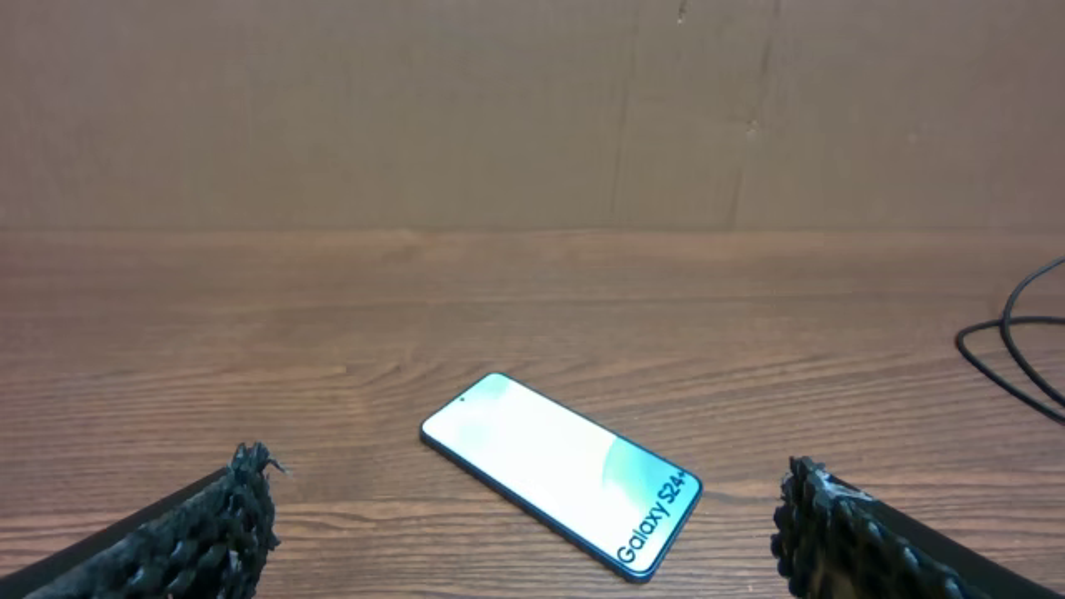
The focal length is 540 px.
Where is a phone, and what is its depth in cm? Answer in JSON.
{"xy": [601, 490], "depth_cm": 29.4}
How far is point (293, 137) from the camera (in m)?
0.560
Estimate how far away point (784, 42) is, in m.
0.557
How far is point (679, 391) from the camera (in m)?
0.382
